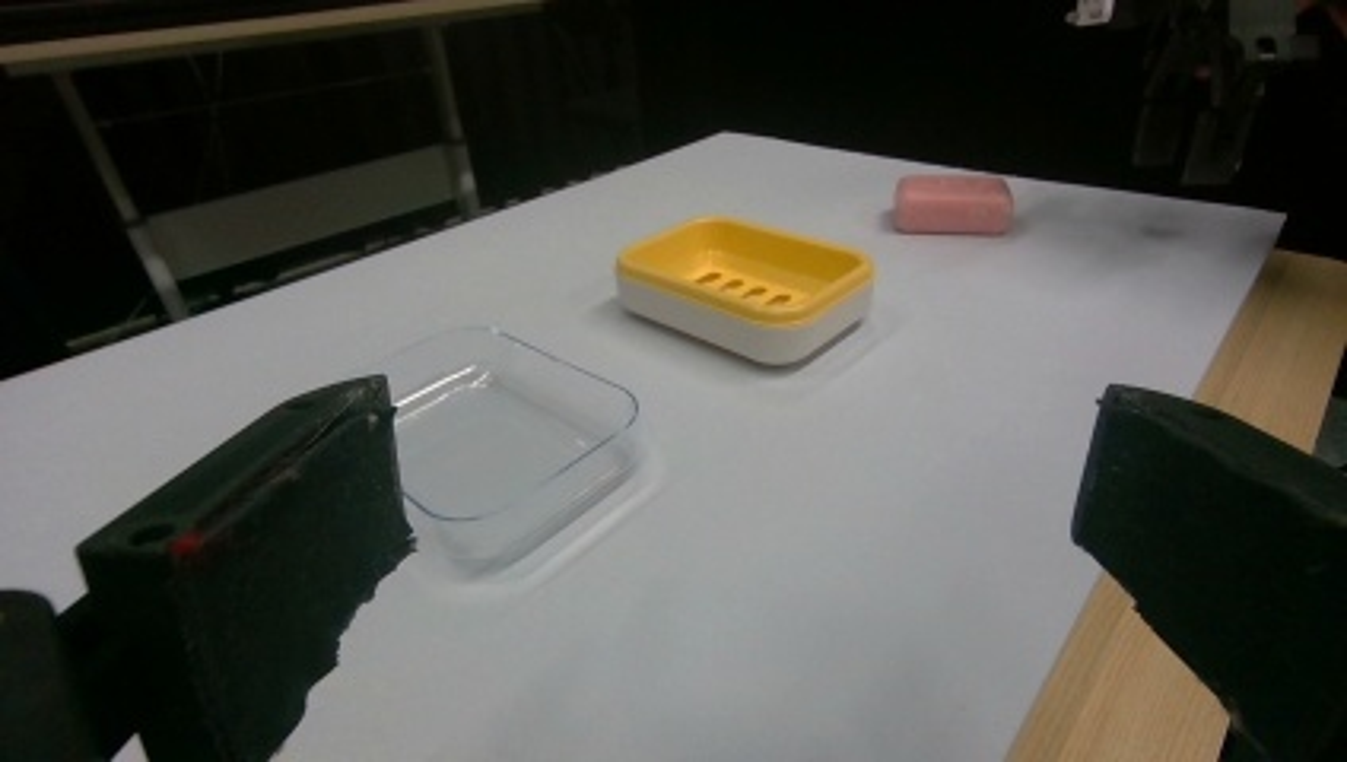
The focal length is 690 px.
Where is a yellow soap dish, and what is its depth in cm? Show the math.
Pixel: (764, 277)
Opposite edges: (622, 257), (858, 320)
Span in pixels = √((858 − 622)² + (320 − 257)²) = 244 px
Actual span ≈ 13.8 cm
Distance = focal length × actual span ÷ span in pixels = 690 × 13.8 ÷ 244 = 39.0 cm
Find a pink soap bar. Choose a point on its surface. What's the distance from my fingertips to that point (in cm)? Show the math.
Where the fingertips would meet: at (732, 427), depth ≈ 11.4 cm
Pink soap bar: at (941, 201), depth ≈ 47.7 cm
Ahead = object depth − fingertip depth = 47.7 − 11.4 = 36.3 cm
Right of the fingertips ≈ 17.6 cm
Down from the fingertips ≈ -13.2 cm
Distance = √(ahead² + right² + down²) = √(36.3² + 17.6² + (-13.2)²) = 42.4 cm
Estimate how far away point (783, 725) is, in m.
0.20
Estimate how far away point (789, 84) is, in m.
1.12
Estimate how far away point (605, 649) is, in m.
0.22
